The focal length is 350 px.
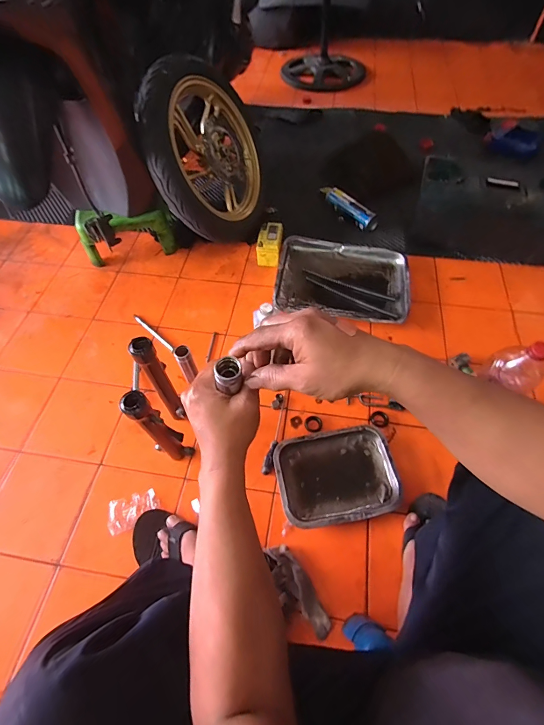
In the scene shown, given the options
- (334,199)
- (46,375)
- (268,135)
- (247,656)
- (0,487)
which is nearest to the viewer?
(247,656)

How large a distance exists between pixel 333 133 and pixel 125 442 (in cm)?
164.7

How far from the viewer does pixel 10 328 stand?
3.367 feet

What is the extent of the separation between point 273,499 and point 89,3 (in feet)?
3.384

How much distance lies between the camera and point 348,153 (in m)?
1.232

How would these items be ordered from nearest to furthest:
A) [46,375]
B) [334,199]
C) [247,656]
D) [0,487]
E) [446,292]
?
[247,656], [0,487], [46,375], [446,292], [334,199]

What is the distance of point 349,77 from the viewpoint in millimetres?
1961

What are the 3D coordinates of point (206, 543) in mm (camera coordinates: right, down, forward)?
(-60, 166, 319)

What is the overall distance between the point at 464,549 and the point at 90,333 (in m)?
0.978

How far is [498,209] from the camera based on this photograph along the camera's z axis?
1033 mm

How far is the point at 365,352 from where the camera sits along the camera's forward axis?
0.285m

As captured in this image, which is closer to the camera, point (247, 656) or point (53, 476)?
point (247, 656)

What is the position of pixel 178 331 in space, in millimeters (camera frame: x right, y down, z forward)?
(-265, -87, 992)

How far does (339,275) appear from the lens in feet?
3.586

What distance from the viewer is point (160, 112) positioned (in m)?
0.886

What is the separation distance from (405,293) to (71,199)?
1.018m

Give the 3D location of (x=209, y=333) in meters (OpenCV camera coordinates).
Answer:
(-0.177, -0.083, 0.991)

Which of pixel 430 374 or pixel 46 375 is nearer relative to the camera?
pixel 430 374

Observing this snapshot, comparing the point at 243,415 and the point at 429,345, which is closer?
the point at 243,415

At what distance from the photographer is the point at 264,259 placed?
3.619 feet

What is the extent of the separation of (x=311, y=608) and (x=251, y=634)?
1.392ft

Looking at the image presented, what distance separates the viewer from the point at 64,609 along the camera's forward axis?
630 millimetres

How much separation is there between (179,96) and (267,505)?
1.087 m
